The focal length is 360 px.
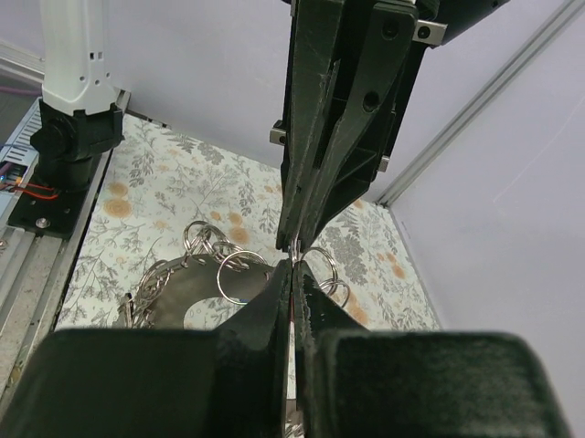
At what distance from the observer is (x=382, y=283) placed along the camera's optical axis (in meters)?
0.78

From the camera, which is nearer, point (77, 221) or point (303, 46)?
point (303, 46)

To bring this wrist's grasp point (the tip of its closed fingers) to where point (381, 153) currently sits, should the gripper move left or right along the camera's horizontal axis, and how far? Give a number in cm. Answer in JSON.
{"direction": "right", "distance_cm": 5.2}

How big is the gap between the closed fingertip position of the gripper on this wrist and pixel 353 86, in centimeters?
9.2

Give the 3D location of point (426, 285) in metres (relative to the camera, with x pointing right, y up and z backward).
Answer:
(0.317, -0.151, -0.866)

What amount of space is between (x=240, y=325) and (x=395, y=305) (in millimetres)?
719

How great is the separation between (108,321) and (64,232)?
0.14 meters

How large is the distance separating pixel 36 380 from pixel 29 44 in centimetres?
85.6

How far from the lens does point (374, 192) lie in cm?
105.5

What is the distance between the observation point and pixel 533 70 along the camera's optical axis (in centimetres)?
77.1

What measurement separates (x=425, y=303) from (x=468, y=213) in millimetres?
233

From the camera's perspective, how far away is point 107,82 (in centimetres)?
42.8

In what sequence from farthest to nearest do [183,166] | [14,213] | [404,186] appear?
[404,186]
[183,166]
[14,213]

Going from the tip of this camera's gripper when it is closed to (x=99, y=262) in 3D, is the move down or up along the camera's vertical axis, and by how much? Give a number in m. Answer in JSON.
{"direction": "down", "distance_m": 0.034}

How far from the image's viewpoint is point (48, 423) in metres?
0.03

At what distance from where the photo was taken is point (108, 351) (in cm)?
3.3

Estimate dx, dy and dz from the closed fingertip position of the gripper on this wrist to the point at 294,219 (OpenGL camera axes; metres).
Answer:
(0.000, 0.020, -0.027)

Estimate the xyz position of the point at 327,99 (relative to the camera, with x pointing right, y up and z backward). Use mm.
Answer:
(16, 62, -179)

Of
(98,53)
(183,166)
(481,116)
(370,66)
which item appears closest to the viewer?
(370,66)

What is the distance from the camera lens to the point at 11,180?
0.48 meters

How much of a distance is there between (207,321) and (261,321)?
0.45m

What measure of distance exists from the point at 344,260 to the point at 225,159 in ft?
1.10

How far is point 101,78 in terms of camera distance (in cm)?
41.5

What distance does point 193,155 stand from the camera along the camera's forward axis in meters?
0.72

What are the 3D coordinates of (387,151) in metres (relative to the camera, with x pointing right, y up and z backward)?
(0.056, 0.044, -0.221)

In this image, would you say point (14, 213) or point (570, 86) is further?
point (570, 86)
